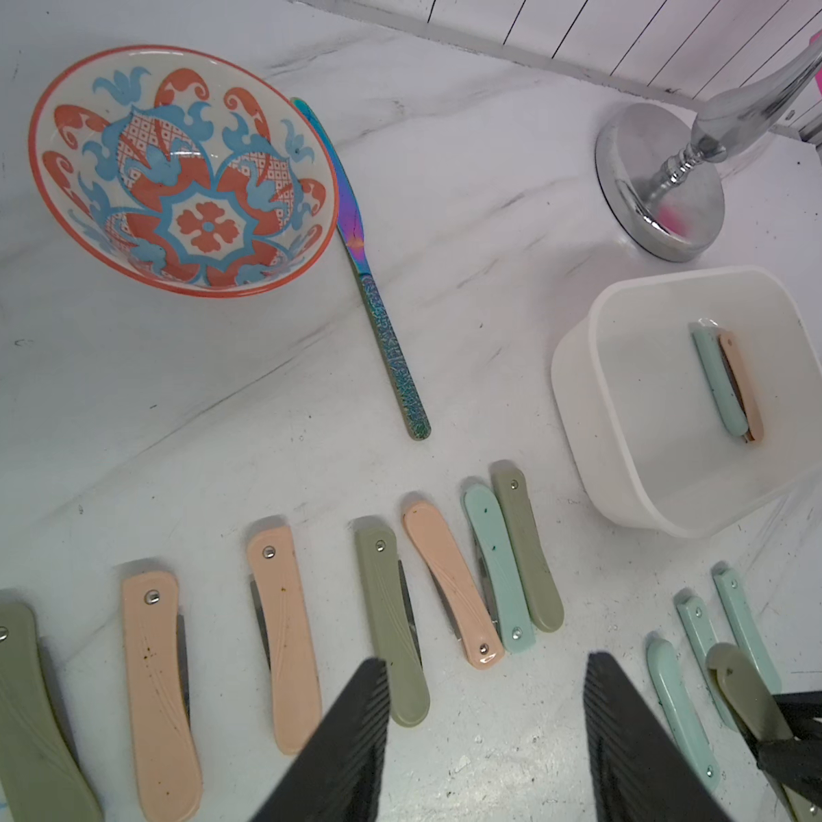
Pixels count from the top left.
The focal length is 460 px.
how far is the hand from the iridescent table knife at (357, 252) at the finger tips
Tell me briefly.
Around 25.9 cm, I'd say.
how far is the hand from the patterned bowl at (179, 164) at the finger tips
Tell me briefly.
Around 28.3 cm, I'd say.
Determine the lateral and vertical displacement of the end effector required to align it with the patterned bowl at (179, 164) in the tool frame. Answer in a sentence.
The in-plane displacement from the gripper axis to the patterned bowl at (179, 164) amounts to 15.7 cm to the left and 8.8 cm up.
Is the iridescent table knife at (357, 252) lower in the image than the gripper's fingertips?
No.
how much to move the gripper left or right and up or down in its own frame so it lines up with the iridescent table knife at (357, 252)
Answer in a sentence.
The gripper should go 7.1 cm to the left and 4.1 cm up.
